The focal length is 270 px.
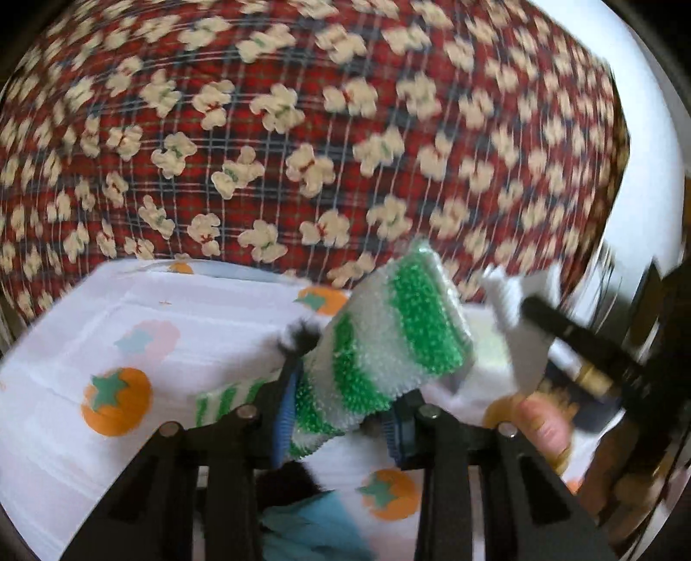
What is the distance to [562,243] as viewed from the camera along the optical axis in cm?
51.1

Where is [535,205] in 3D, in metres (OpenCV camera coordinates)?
(0.425, -0.194, 0.428)

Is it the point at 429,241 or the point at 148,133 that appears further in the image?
the point at 429,241

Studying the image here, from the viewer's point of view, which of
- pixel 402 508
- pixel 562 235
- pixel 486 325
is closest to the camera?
pixel 402 508

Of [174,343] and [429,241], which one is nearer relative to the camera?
[174,343]

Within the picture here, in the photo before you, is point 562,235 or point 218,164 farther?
point 562,235

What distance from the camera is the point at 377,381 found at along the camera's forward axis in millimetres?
75

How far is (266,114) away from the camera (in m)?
0.288

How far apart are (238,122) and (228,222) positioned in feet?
0.500

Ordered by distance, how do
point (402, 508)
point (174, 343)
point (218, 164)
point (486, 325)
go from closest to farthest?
point (402, 508)
point (174, 343)
point (218, 164)
point (486, 325)

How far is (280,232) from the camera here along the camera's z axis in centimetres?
39.1

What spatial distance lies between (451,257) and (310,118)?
1.161ft

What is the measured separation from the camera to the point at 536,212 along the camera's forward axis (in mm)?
436

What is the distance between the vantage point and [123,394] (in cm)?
17.4

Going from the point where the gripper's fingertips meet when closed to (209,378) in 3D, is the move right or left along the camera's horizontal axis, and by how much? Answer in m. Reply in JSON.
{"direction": "left", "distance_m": 0.128}

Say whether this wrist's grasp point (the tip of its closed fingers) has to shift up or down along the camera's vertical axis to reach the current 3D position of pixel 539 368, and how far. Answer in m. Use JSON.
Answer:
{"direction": "down", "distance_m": 0.019}

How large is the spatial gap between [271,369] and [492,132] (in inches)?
20.01

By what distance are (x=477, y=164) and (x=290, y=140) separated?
310 mm

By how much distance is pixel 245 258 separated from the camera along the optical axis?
0.407 metres

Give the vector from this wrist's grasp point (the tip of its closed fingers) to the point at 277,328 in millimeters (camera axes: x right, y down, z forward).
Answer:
(-77, 8, 203)

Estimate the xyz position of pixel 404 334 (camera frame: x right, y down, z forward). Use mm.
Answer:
(19, 11, 72)

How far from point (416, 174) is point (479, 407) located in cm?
34.3

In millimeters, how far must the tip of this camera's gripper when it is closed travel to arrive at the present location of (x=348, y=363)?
52

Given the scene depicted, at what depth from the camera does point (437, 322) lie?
6.7 centimetres

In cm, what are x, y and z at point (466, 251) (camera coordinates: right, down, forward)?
(25.3, -8.7, 47.2)

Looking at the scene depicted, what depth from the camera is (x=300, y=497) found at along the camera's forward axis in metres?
0.140

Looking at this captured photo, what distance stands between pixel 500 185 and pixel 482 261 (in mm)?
164
